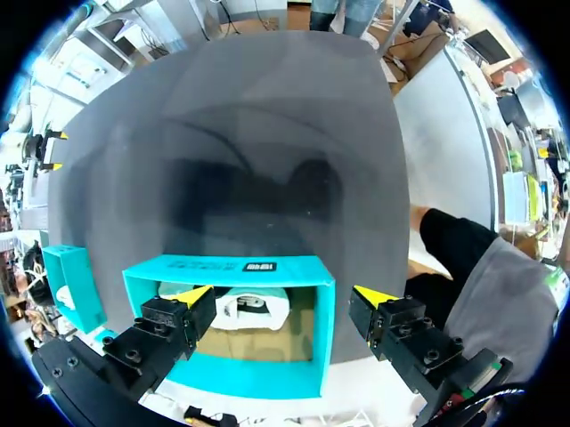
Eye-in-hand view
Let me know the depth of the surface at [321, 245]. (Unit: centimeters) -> about 38.1 centimetres
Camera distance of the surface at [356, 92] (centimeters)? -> about 36.4 centimetres
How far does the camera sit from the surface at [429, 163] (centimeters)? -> about 75.3 centimetres
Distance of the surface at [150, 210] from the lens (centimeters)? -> about 37.9 centimetres
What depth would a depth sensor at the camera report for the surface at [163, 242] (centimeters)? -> about 38.2 centimetres
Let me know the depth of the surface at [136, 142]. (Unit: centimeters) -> about 37.1 centimetres
